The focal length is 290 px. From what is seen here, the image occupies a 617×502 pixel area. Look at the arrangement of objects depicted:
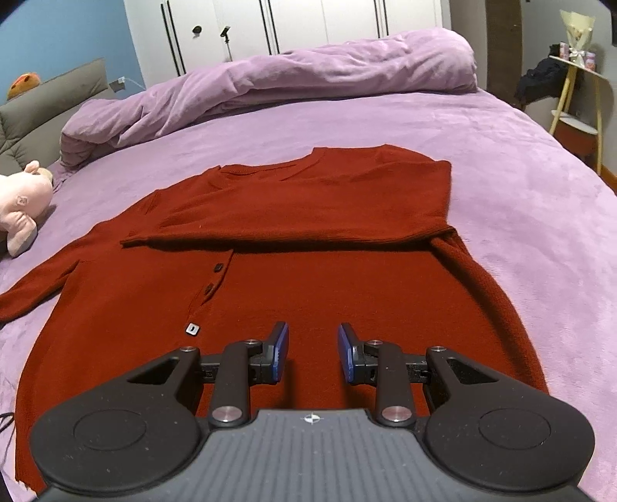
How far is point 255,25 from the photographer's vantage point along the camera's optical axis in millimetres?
1513

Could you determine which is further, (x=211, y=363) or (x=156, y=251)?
(x=156, y=251)

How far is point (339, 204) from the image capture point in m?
0.301

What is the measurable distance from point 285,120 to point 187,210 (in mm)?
379

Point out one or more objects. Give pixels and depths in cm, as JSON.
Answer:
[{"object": "rust-red knitted cardigan", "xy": [308, 270], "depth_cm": 23.6}, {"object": "lilac-sheeted bed", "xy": [520, 185], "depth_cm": 28.5}]

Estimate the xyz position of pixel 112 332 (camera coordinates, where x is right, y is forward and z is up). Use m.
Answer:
(-0.183, 0.212, -0.066)

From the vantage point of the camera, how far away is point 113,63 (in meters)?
1.408

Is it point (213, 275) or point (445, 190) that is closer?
point (213, 275)

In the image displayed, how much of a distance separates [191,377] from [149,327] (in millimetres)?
173

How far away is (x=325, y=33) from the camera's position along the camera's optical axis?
5.010 ft

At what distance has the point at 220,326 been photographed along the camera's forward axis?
0.677 ft

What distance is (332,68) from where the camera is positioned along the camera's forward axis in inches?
26.07

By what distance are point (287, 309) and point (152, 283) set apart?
0.488ft

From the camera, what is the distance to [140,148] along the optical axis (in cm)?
75.6

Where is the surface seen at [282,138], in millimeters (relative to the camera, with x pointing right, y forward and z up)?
(-57, 508, 231)

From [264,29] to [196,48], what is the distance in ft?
1.835

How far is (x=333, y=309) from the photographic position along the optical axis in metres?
0.202

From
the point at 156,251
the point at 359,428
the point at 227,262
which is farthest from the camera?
the point at 156,251
